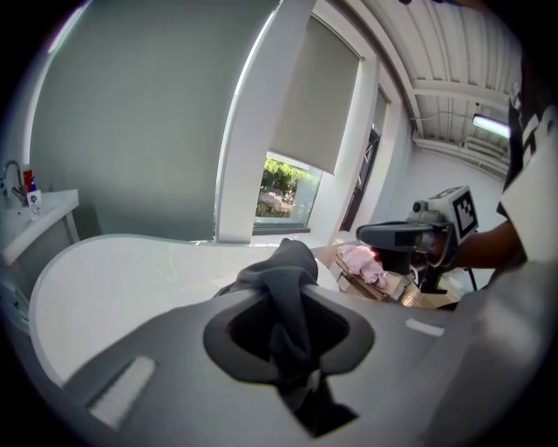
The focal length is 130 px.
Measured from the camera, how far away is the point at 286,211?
1.348 meters

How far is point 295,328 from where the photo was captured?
0.262ft

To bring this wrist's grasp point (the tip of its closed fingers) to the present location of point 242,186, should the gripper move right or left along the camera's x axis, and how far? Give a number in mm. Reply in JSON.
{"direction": "left", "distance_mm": 216}

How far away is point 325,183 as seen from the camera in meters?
1.301

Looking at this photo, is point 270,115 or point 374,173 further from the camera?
point 374,173

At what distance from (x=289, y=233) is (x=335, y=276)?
63.3 cm

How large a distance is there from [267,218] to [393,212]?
2.570 metres

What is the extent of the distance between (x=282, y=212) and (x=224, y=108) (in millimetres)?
987

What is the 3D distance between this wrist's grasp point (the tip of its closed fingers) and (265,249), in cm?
75.1

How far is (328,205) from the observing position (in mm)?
1284

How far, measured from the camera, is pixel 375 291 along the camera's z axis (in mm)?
592

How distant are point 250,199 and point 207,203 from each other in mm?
277

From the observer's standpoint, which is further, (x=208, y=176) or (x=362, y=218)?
(x=362, y=218)

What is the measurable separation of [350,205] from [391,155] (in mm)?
935

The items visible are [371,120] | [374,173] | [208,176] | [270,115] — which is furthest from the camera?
[374,173]

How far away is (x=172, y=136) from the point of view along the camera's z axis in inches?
19.01

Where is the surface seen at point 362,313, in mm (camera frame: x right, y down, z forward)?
(44, 50, 56)

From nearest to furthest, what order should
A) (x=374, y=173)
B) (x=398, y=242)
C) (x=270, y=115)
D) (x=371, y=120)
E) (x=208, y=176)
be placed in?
(x=398, y=242) → (x=270, y=115) → (x=208, y=176) → (x=371, y=120) → (x=374, y=173)

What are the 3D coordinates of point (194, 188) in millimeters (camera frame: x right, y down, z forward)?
(-500, -198, 660)

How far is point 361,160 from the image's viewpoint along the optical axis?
1.023m

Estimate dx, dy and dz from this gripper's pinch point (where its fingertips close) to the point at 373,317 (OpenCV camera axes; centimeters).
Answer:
(4.0, -0.3, -5.8)

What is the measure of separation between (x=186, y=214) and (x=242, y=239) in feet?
1.262

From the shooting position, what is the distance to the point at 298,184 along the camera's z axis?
1.282 meters

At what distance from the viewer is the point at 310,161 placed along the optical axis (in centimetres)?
98.5

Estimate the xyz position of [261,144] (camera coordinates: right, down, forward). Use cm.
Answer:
(-10.4, -40.9, 62.3)

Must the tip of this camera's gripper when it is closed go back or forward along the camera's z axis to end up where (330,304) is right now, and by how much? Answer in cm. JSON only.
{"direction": "back", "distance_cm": 4.0}

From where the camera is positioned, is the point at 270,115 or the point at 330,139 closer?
the point at 270,115
